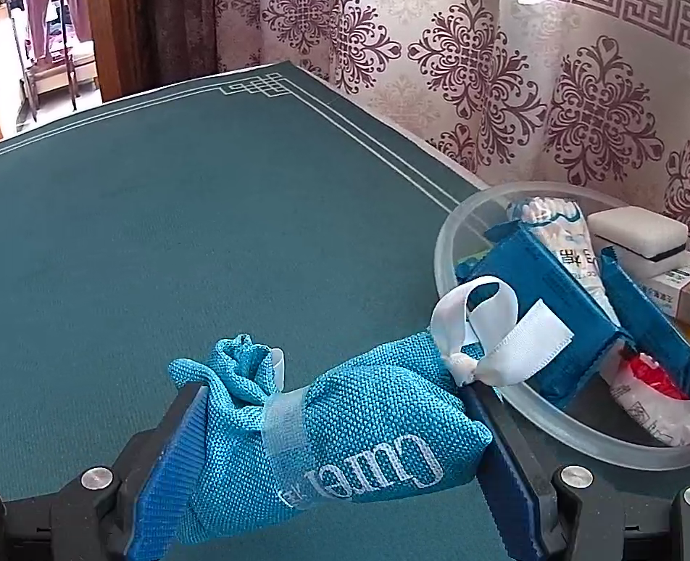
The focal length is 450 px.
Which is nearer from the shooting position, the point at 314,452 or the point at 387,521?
the point at 314,452

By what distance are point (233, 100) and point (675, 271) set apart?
0.45 m

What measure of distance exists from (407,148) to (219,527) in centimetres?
36.2

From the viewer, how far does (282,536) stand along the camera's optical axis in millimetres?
163

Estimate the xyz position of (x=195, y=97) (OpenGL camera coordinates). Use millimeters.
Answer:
(-172, 209, -463)

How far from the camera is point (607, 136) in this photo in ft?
1.11

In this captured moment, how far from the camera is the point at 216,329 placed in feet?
0.79

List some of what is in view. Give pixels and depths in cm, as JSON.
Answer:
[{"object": "green felt desk", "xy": [48, 305], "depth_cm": 23.9}, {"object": "white satin ribbon", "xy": [504, 341], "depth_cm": 10.3}, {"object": "woven turquoise sachet", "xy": [338, 443], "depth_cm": 9.6}]

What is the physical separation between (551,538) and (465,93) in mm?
499

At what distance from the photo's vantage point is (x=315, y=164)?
0.37m

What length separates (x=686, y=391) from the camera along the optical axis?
16.6 cm

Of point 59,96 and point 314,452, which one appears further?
point 59,96

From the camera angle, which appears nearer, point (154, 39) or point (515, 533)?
point (515, 533)

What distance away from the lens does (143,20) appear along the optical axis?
83.3 cm

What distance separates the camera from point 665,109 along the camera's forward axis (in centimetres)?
27.8

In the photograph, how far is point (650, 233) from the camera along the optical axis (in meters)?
0.22

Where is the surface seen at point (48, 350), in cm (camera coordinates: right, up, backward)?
(-17.2, -4.1, -21.6)

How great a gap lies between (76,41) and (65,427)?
3.12 m
